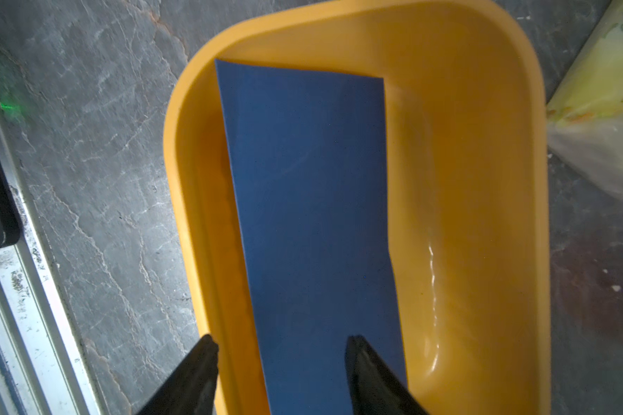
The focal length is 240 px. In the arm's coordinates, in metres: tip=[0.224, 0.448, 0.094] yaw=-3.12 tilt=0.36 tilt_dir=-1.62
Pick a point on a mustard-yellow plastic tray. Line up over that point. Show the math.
Mustard-yellow plastic tray: pixel (484, 98)
Where the gripper would land: (288, 315)
Gap right in the picture ≈ 0.097 m
Gap up in the picture ≈ 0.100 m
Picture right, in the arm's axes = (cos(yaw), sin(yaw)) = (cos(-3.12), sin(-3.12)) = (-1.000, -0.022)
Picture up, in the arm's axes = (-sin(yaw), cos(yaw)) = (0.022, -1.000)
Move = gap right × picture right + gap up × picture up = 0.097 × (-1.000, -0.022) + 0.100 × (0.022, -1.000) = (-0.095, -0.102) m
Target = tip + move = (0.224, 0.448) + (-0.095, -0.102) = (0.129, 0.346) m
Distance to move = √((-0.095)² + (-0.102)²) = 0.139 m
Lined up to begin with (within 0.02 m)? 0.139 ≥ 0.02, so no
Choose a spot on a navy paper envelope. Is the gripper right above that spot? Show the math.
Navy paper envelope: pixel (304, 121)
Where the gripper would land: (288, 315)
Gap right in the picture ≈ 0.008 m
Gap up in the picture ≈ 0.090 m
Picture right, in the arm's axes = (cos(yaw), sin(yaw)) = (cos(-3.12), sin(-3.12)) = (-1.000, -0.022)
Picture up, in the arm's axes = (-sin(yaw), cos(yaw)) = (0.022, -1.000)
Move = gap right × picture right + gap up × picture up = 0.008 × (-1.000, -0.022) + 0.090 × (0.022, -1.000) = (-0.006, -0.090) m
Target = tip + move = (0.224, 0.448) + (-0.006, -0.090) = (0.218, 0.358) m
Distance to move = √((-0.006)² + (-0.090)²) = 0.090 m
Lined up (within 0.02 m)? 0.090 ≥ 0.02, so no
